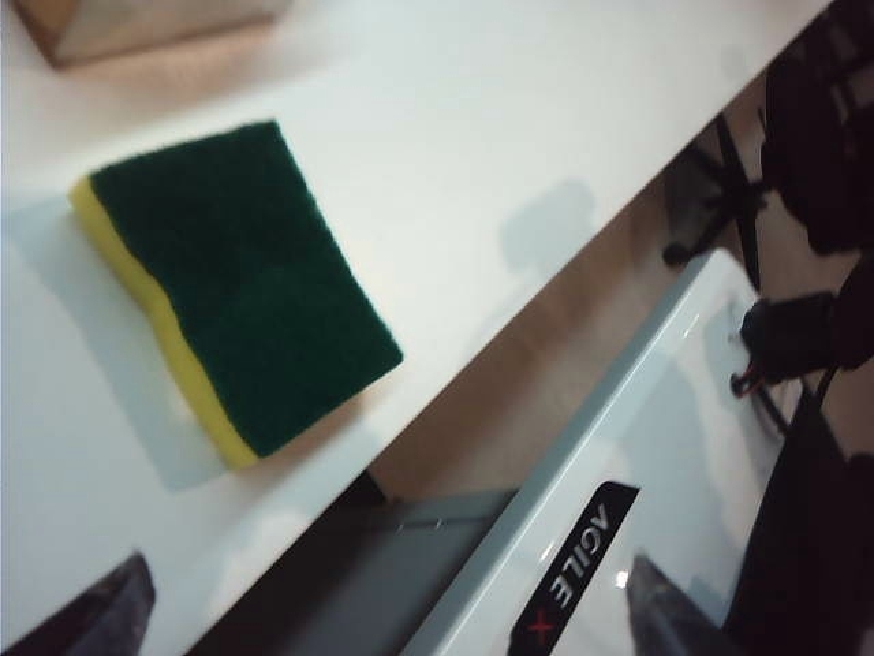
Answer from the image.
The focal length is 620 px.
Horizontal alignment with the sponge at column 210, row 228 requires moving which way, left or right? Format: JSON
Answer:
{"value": "left"}
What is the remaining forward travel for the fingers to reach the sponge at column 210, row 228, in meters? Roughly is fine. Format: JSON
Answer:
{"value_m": 0.13}
